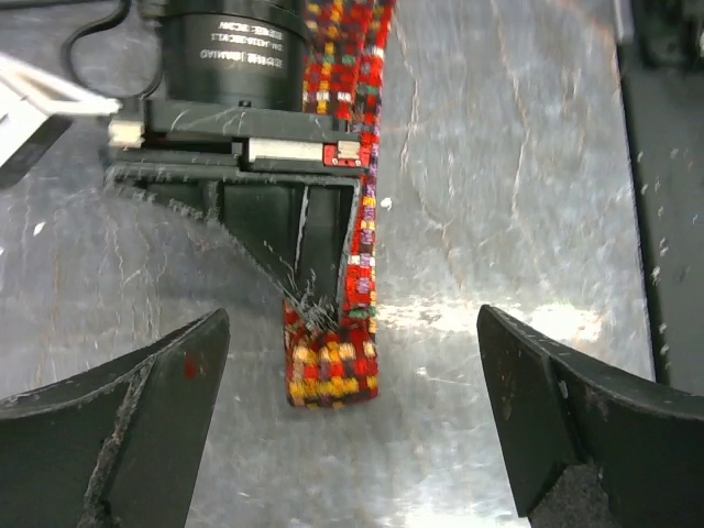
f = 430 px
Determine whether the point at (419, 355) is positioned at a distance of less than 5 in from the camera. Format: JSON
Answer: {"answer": false}
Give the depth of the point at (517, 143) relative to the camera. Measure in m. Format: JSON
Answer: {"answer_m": 0.272}
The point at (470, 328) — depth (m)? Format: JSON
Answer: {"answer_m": 0.236}
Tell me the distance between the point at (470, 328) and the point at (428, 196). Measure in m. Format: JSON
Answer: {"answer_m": 0.082}
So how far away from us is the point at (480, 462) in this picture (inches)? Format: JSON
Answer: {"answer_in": 8.5}
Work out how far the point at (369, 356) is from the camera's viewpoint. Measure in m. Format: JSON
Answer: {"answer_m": 0.186}
